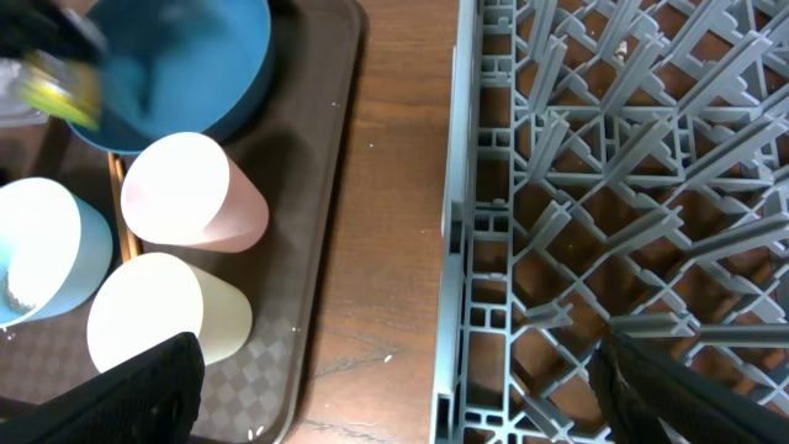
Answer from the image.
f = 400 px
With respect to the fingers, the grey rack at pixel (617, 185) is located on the right.
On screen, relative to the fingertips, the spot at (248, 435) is lower.
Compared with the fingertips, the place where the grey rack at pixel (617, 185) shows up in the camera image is higher.
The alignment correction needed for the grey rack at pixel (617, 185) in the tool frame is 6.3 in to the right and 1.0 in down.
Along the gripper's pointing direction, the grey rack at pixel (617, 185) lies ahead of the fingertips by 7.8 in.
